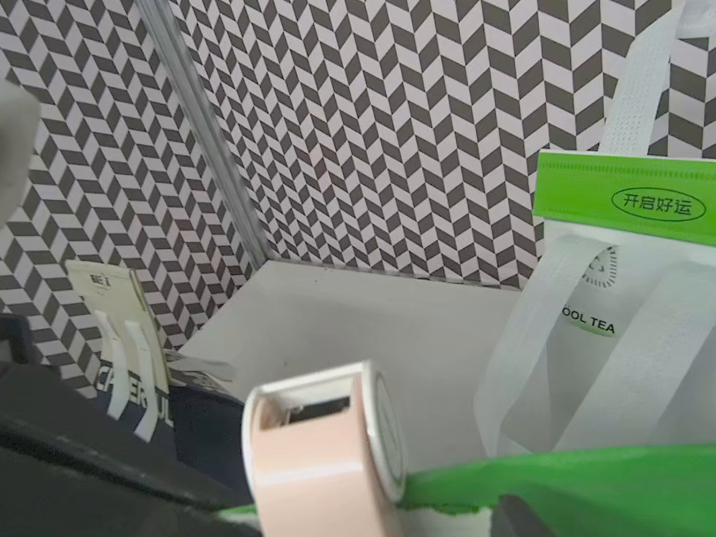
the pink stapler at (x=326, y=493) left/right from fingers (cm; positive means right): 0.3
